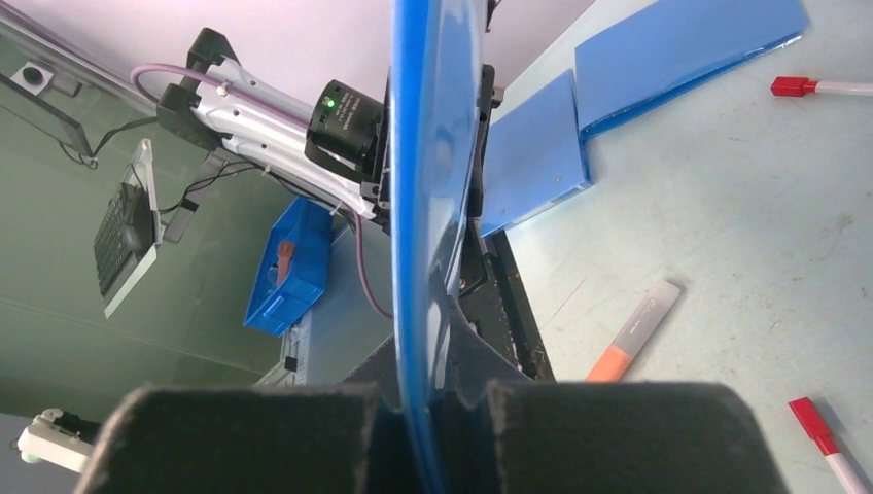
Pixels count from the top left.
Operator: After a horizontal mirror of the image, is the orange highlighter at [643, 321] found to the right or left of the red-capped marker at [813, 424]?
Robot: Right.
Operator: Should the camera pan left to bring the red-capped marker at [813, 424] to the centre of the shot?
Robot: No.
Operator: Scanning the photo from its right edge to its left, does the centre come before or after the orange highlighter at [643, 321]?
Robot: After.
